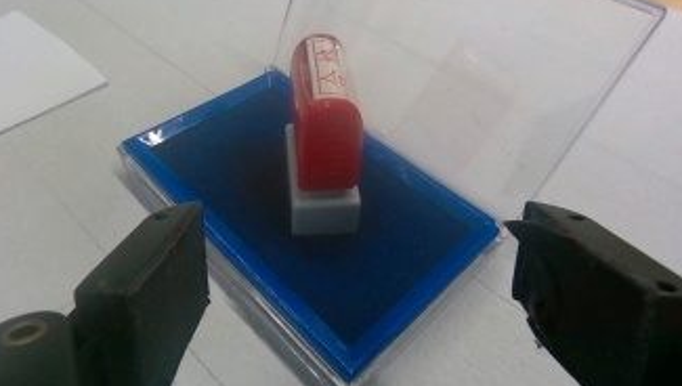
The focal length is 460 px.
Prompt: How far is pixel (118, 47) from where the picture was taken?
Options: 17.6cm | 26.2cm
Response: 26.2cm

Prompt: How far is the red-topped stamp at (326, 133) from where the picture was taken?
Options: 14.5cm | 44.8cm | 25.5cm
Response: 14.5cm

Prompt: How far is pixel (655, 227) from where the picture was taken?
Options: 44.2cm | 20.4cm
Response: 20.4cm

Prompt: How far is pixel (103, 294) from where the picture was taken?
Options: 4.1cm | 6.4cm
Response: 6.4cm

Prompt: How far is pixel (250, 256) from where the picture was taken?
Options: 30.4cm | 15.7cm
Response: 15.7cm

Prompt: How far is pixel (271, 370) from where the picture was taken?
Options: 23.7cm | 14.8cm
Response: 14.8cm

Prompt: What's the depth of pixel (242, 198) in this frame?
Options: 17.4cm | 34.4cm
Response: 17.4cm

